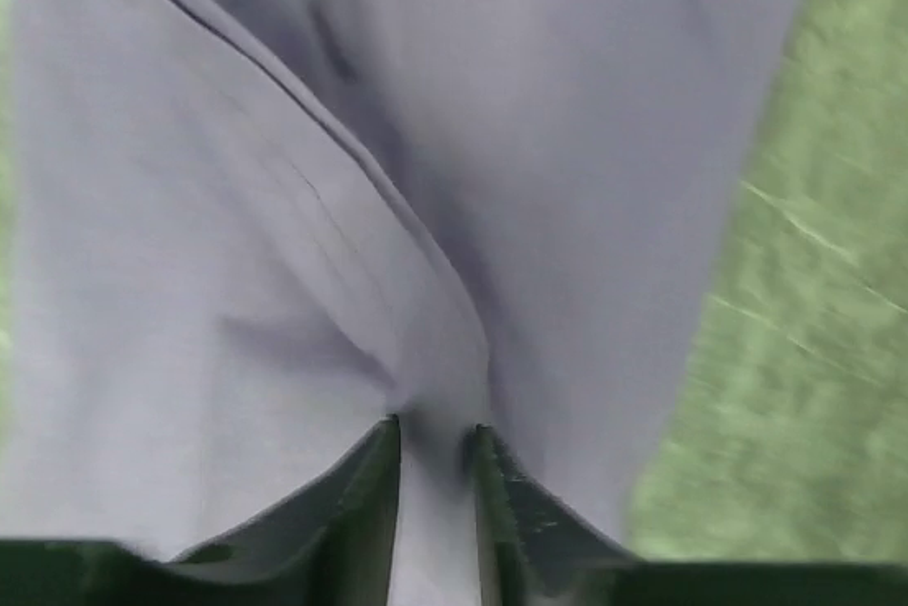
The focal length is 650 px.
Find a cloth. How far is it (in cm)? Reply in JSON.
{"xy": [330, 197], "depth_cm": 18.9}
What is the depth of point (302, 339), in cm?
20.3
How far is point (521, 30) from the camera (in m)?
0.175
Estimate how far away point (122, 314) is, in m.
0.208
